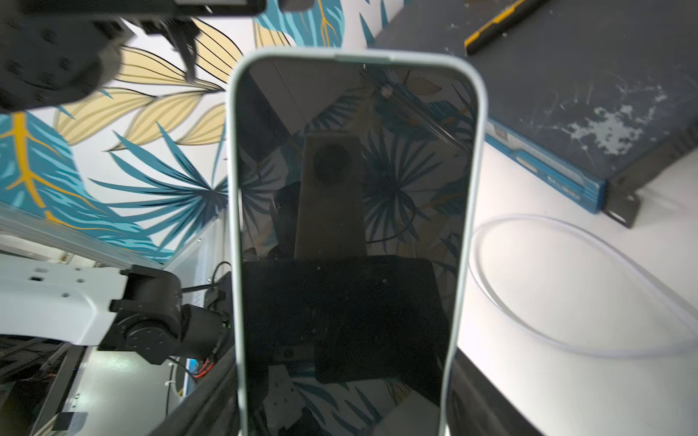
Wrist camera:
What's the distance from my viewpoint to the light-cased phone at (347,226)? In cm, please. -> 7.3 cm
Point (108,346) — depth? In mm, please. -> 267 mm
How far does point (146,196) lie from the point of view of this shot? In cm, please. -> 53.6 cm
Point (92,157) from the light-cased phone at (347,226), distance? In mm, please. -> 623 mm
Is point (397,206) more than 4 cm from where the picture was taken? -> yep
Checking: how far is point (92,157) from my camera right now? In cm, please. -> 46.1 cm
